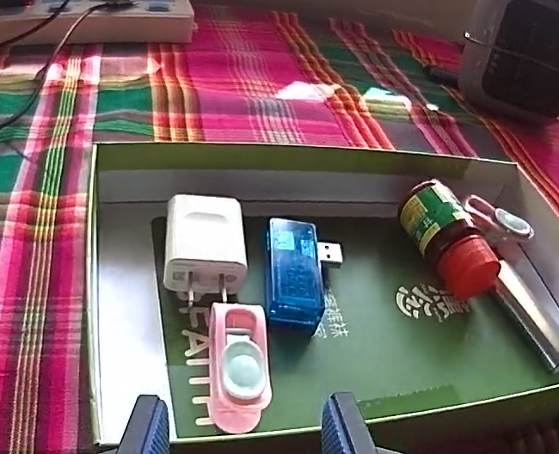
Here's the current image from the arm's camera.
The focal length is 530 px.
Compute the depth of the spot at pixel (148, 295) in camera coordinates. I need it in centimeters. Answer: 21.0 cm
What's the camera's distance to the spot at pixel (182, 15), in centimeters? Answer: 40.7 cm
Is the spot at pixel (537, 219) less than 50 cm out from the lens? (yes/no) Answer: Yes
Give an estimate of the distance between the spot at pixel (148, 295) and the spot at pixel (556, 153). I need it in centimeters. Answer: 38.6 cm
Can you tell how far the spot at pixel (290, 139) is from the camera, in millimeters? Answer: 332 mm
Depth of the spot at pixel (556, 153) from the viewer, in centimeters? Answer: 42.9 cm
